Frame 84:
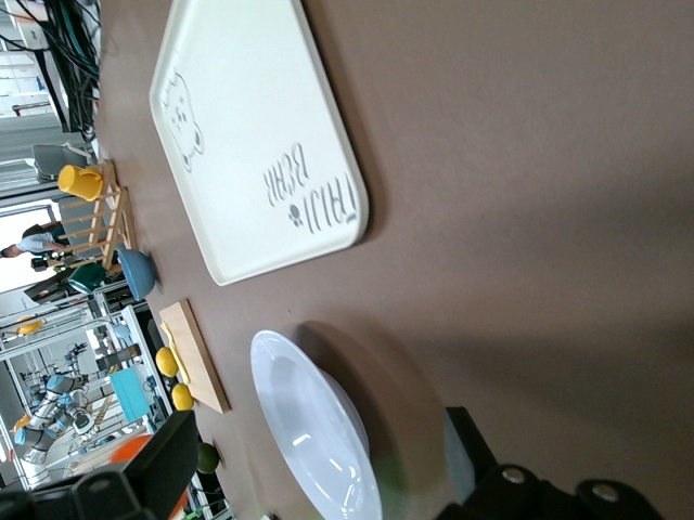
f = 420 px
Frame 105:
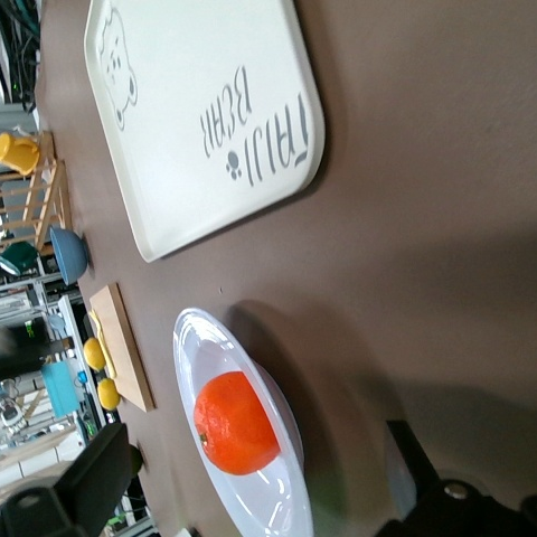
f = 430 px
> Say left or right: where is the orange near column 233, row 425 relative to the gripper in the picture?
left
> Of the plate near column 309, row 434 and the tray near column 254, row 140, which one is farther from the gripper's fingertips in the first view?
plate
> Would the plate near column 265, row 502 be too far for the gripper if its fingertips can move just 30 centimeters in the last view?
no
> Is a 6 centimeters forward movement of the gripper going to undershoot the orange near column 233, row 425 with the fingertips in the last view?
yes
